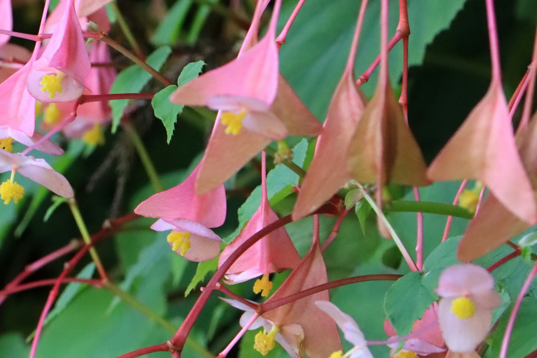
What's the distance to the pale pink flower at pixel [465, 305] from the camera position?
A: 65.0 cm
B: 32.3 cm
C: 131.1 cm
B
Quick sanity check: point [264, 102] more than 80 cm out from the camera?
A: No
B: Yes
A
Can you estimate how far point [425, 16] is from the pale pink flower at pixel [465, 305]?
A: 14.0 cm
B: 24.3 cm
B
